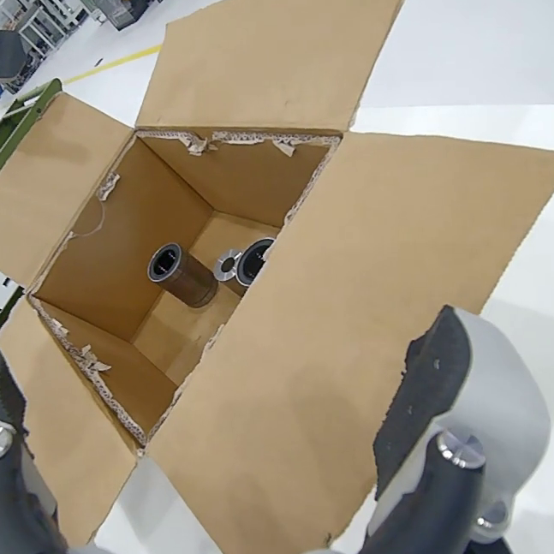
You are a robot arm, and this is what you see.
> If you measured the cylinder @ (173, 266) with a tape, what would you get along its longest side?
Probably 83 mm.
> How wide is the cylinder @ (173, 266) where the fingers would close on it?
About 47 mm, judging by the image.
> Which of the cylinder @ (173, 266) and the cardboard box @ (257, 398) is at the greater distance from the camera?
It's the cylinder.
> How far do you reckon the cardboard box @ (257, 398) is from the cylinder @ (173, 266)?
Straight line: 269 mm.
